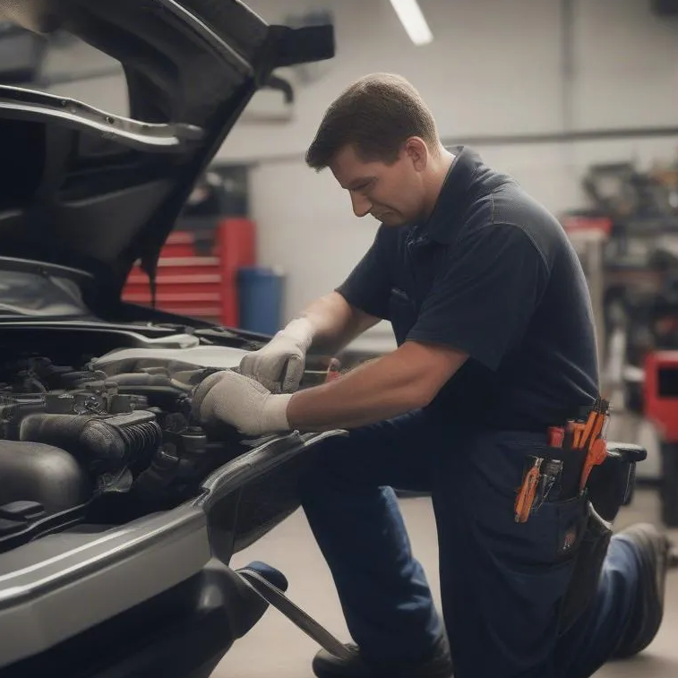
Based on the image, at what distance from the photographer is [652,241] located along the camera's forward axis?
5096mm

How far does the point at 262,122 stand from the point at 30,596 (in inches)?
202

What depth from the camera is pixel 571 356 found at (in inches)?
67.3

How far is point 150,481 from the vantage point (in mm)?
1297

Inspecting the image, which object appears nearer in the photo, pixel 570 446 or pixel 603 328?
pixel 570 446

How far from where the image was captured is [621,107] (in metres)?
5.35

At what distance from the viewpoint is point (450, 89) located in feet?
18.1

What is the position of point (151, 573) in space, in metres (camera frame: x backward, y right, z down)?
(-1.06, -0.21, 0.27)

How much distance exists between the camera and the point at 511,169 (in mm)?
5410

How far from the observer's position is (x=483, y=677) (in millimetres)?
1659

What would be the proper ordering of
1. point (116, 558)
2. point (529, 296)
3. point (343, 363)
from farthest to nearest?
point (343, 363), point (529, 296), point (116, 558)

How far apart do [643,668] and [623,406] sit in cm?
212

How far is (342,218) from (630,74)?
1.83 m

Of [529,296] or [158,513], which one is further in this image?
[529,296]

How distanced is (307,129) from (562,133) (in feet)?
4.98

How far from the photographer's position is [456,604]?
168 cm

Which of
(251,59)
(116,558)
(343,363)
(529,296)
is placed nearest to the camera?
(116,558)

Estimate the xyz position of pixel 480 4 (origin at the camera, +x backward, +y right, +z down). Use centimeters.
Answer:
(-542, 81, -193)

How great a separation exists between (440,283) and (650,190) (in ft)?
12.2

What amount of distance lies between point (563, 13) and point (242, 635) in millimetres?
4872

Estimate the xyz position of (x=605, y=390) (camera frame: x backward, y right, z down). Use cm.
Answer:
(-463, 130, 25)

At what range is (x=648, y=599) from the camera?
2.04 m

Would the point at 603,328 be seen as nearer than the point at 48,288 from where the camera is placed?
No
